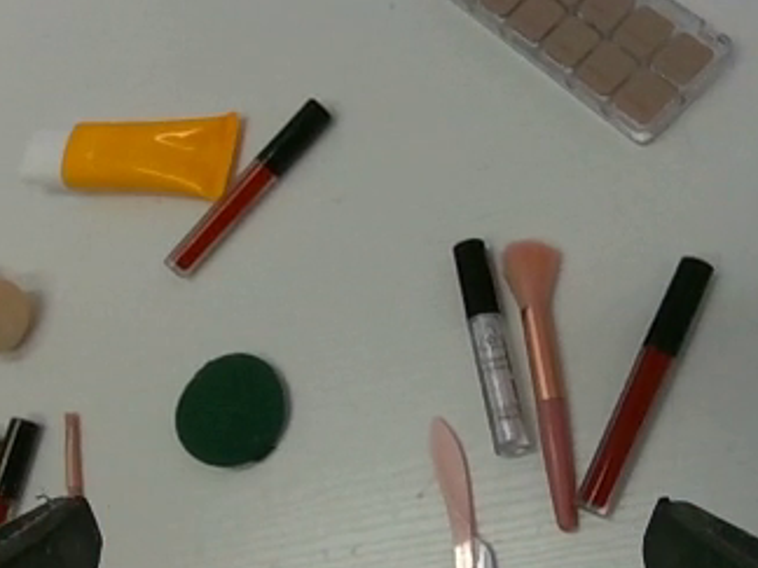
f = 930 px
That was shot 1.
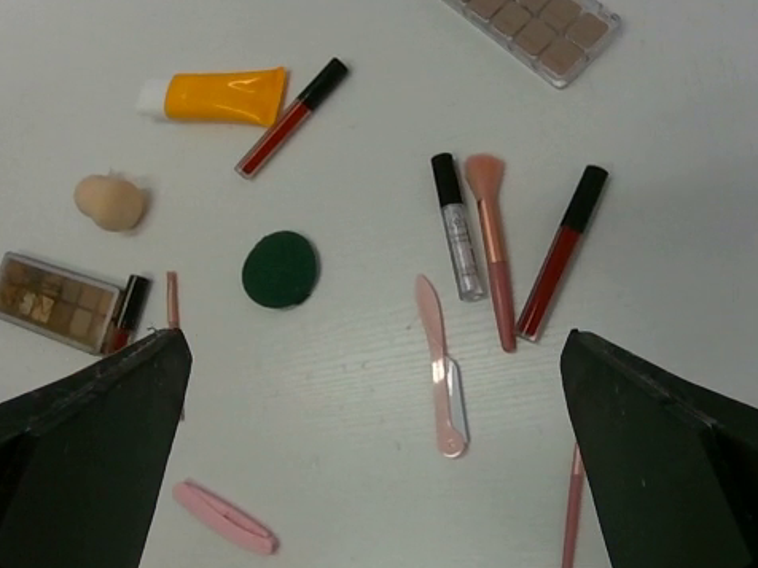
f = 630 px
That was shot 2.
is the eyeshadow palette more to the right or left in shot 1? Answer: Right.
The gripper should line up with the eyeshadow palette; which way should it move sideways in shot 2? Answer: Right.
